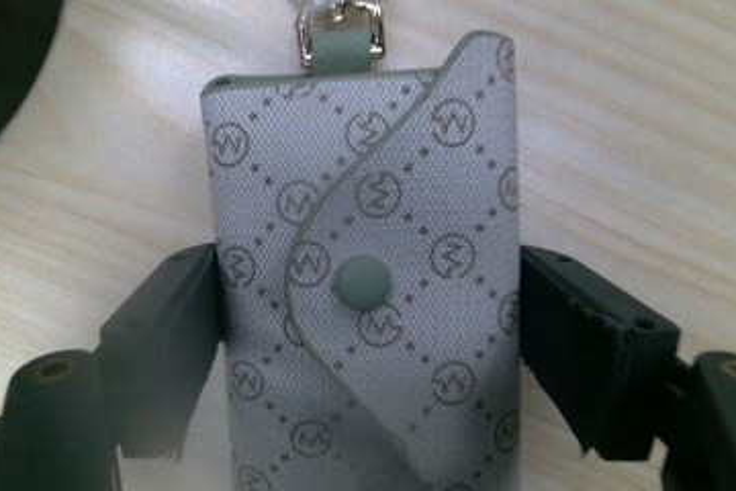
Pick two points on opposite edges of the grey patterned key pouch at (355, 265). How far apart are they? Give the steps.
Real span ≈ 5.8 cm
Endpoints: (224, 270), (519, 260)
Apparent span = √((519 - 224)² + (270 - 260)²) = 295 px
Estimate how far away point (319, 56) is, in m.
0.094
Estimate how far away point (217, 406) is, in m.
0.115
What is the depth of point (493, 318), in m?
0.085
